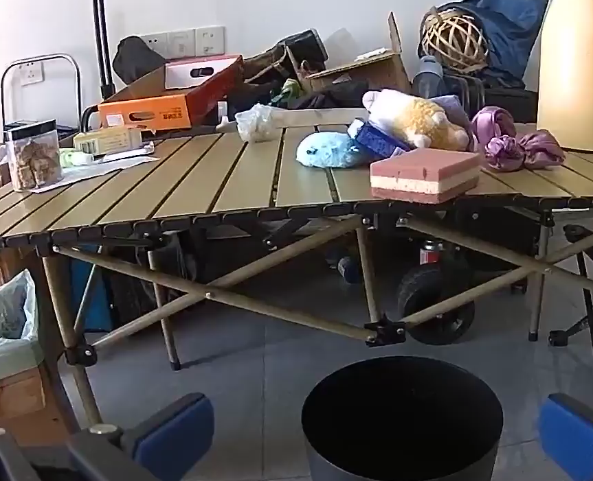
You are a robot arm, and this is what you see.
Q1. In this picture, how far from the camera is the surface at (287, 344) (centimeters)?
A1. 117.0 cm.

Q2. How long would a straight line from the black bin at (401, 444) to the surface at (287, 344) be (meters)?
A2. 0.553 m.

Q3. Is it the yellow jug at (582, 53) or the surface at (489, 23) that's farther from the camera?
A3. The surface at (489, 23).

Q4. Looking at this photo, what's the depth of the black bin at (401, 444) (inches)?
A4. 25.3 in.

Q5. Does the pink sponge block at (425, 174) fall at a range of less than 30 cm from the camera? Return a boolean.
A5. False

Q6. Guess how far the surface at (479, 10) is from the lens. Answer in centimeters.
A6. 126.5 cm.

